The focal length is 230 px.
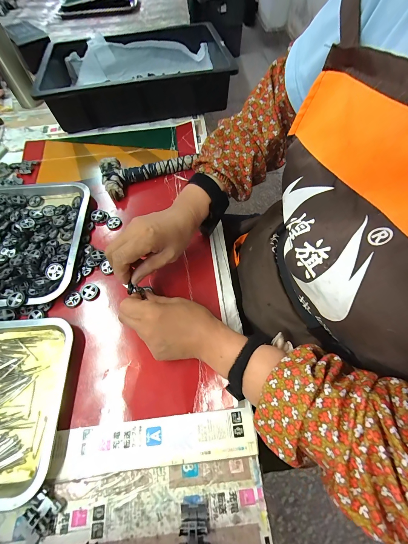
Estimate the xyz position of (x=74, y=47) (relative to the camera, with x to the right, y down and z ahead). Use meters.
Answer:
(-0.313, -0.540, 0.559)

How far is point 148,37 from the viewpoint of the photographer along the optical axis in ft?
1.920

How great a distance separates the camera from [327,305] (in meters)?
0.212

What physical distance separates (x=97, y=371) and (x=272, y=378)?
0.242 metres

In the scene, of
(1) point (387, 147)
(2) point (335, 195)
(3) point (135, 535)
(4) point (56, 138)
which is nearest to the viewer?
(1) point (387, 147)

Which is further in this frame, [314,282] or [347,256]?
[314,282]

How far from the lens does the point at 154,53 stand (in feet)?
2.017

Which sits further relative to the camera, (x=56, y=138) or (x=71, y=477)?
(x=56, y=138)

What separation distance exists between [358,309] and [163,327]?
0.203 meters

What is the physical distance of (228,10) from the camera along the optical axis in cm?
163.4

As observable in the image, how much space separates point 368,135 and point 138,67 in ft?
2.325

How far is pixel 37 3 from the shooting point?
0.834 metres

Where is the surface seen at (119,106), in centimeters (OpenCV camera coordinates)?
(-19.3, -38.0, 53.2)

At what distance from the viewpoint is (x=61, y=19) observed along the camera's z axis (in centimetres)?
78.3

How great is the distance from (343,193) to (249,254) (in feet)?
0.635

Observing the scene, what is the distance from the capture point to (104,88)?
1.561ft

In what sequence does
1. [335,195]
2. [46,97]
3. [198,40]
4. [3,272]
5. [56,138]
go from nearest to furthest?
[335,195]
[3,272]
[46,97]
[56,138]
[198,40]

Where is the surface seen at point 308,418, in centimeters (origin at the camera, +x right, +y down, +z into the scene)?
(9.2, 12.9, 20.3)

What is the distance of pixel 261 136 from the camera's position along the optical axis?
0.329 metres

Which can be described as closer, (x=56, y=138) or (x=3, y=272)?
(x=3, y=272)

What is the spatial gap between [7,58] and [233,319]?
0.803m

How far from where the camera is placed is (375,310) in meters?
0.166

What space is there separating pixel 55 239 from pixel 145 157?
0.900ft
